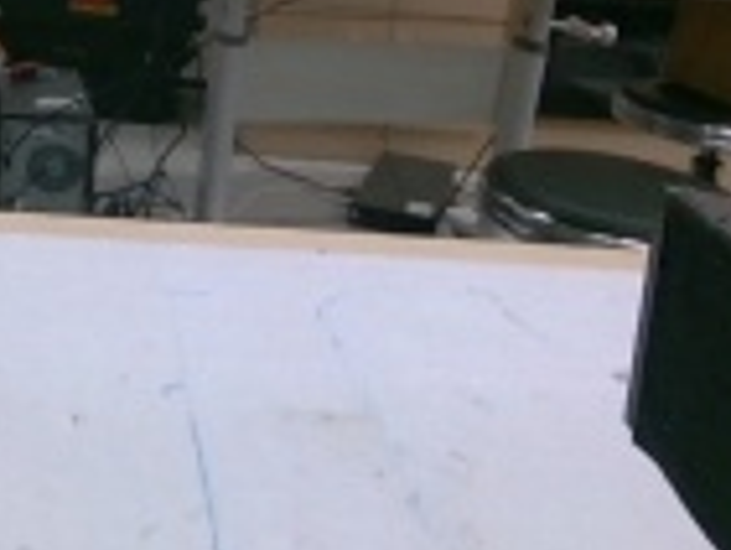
<question>Determine whether the spot at (406, 277) is located at a distance greater than 0.6 m from the camera. Write 1 for yes and 0 for no.</question>
<answer>0</answer>
<question>Determine whether the spot at (251, 407) is located at a distance greater than 0.5 m from the camera. Write 1 for yes and 0 for no.</question>
<answer>0</answer>
<question>Determine whether the spot at (562, 127) is located at a distance greater than 5.9 m from the camera. Write 1 for yes and 0 for no.</question>
<answer>0</answer>
<question>Determine whether the spot at (116, 75) is located at a distance greater than 1 m from the camera. Write 1 for yes and 0 for no.</question>
<answer>1</answer>
